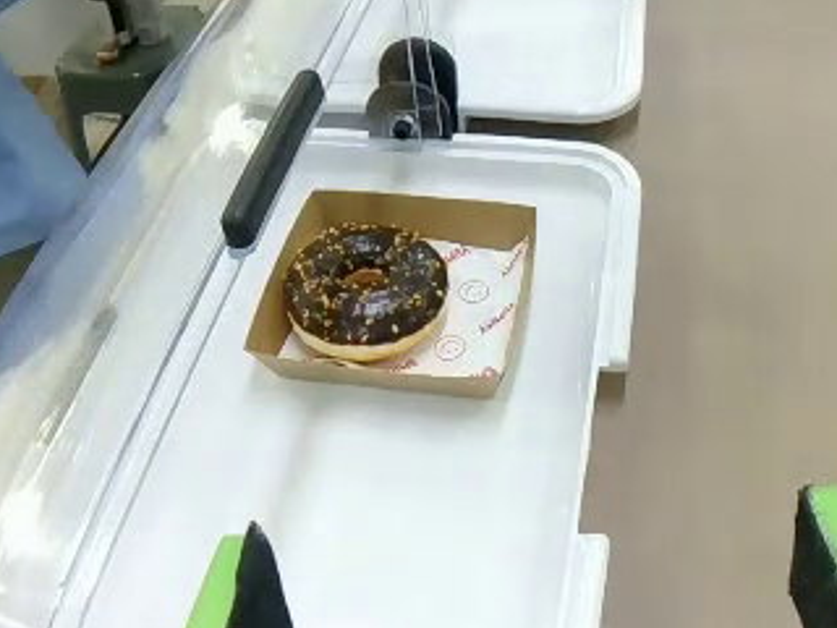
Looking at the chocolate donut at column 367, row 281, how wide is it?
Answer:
about 93mm
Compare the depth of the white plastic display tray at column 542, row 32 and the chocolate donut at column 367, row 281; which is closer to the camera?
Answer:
the chocolate donut
